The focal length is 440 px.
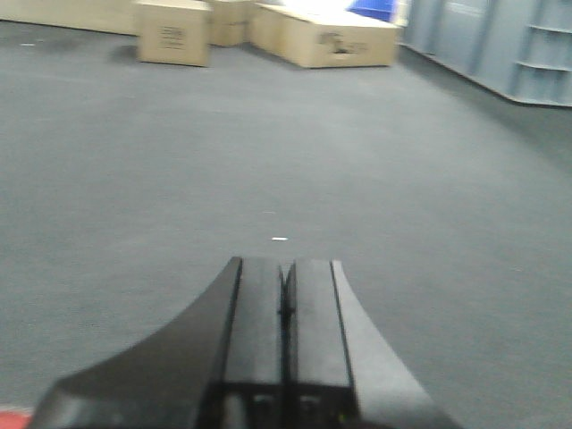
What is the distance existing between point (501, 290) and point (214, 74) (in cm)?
60.5

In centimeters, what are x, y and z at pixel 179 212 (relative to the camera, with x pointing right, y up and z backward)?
(-8.4, -1.5, -38.6)

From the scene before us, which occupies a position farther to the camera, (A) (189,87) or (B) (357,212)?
(A) (189,87)

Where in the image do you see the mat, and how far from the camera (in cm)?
[402,206], 44.8 cm

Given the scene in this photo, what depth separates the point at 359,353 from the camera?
0.083 metres

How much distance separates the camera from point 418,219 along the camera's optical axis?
1.403 ft

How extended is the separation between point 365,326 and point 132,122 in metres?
0.509

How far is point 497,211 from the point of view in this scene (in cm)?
46.5

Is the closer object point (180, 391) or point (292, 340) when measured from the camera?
point (180, 391)

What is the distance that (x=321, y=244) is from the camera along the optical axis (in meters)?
0.370

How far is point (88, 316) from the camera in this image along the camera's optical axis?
0.885 feet

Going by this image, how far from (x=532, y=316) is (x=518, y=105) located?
0.643 m

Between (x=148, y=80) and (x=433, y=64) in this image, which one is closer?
(x=148, y=80)

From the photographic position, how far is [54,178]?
410 millimetres

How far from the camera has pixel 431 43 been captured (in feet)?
3.790

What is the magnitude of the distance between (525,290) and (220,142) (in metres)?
0.346

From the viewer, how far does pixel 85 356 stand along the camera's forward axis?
0.245 meters

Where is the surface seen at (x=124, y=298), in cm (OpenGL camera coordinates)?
(-9.7, -6.7, -28.7)
